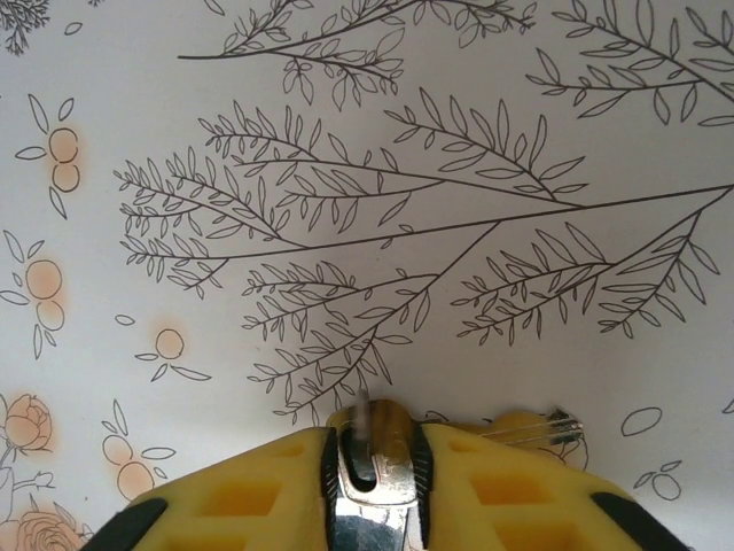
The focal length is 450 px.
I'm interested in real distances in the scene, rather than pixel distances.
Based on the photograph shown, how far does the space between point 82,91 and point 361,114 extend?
0.244ft

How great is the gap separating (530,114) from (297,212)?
0.172 feet

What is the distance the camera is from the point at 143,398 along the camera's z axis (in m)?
0.118

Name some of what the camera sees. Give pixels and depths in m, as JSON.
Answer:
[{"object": "small silvery key", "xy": [376, 488], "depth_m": 0.101}]

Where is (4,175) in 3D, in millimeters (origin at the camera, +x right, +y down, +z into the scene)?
(-101, -28, 122)

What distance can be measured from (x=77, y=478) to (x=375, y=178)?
12.1 cm

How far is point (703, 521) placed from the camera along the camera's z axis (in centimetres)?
8.6

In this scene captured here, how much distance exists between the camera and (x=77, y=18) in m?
0.110

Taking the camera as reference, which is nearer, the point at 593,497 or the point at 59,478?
the point at 593,497

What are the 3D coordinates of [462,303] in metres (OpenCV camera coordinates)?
(0.019, 0.006, 0.094)

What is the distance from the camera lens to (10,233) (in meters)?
0.124

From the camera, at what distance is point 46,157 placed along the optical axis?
117 mm

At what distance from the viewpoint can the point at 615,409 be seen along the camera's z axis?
88 mm

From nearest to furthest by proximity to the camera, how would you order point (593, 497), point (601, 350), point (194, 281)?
point (593, 497) → point (601, 350) → point (194, 281)

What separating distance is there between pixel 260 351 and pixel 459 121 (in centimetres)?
6.8

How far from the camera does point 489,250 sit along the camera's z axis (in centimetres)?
9.1

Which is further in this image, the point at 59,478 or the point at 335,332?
the point at 59,478

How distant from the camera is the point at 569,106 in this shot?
8.4 centimetres
